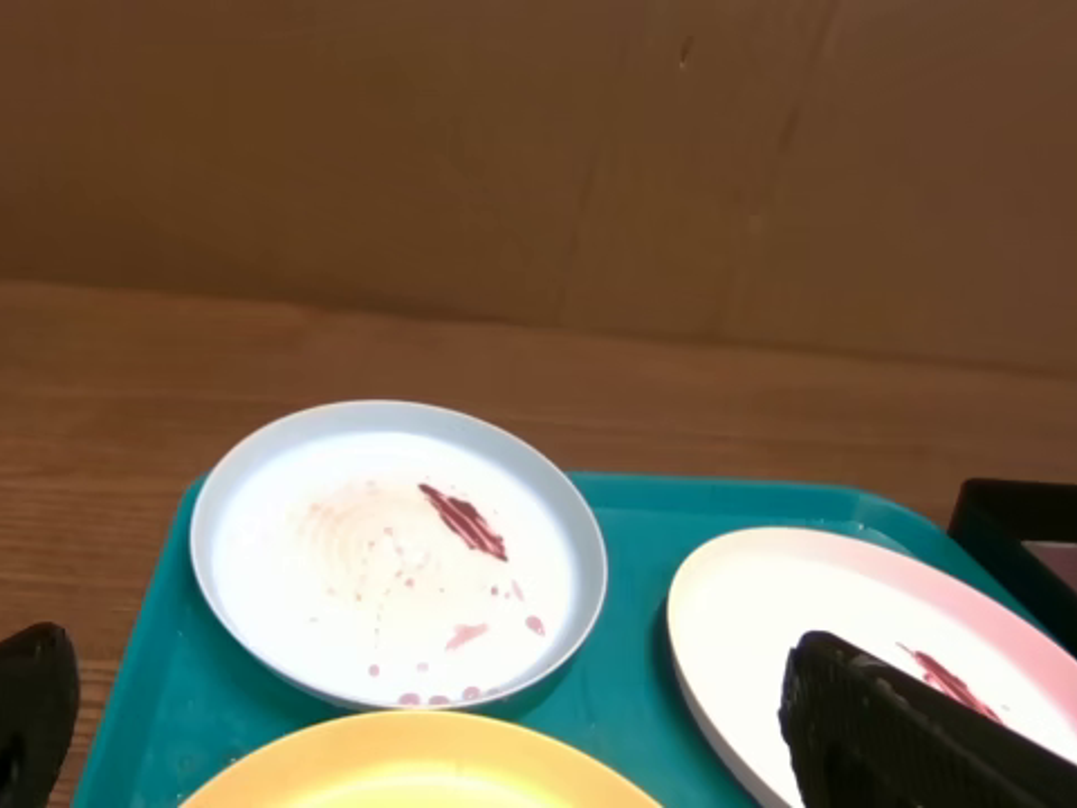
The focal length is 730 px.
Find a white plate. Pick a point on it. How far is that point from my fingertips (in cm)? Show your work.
Where the fingertips would meet: pixel (424, 663), depth ≈ 9.5 cm
White plate: pixel (396, 539), depth ≈ 34.1 cm
Forward = object depth − fingertip depth = 34.1 − 9.5 = 24.6 cm
Right of the fingertips ≈ -1.6 cm
Down from the fingertips ≈ 2.9 cm
Straight-line distance = √(forward² + right² + down²) = √(24.6² + (-1.6)² + 2.9²) = 24.8 cm
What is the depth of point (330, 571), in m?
0.32
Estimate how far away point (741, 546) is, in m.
0.36
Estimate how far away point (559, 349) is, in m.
0.58
